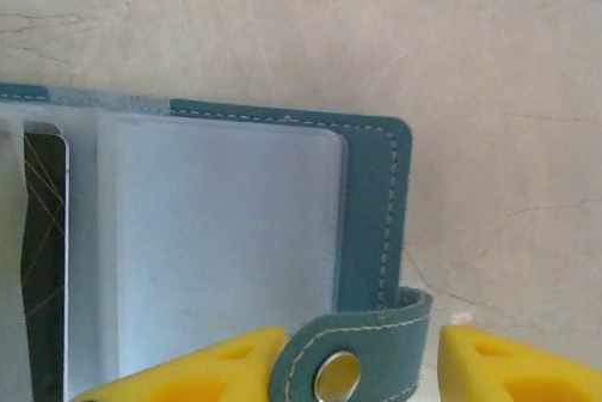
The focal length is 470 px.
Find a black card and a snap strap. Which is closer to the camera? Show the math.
Black card: pixel (44, 220), depth ≈ 12.1 cm
Snap strap: pixel (349, 370), depth ≈ 8.1 cm
Compare the depths: 8.1 < 12.1
Closer: snap strap
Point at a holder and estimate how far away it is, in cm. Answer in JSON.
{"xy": [368, 198], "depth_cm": 12.4}
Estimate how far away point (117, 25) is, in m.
0.124
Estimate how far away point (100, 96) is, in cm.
12.6
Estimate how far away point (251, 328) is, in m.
0.130
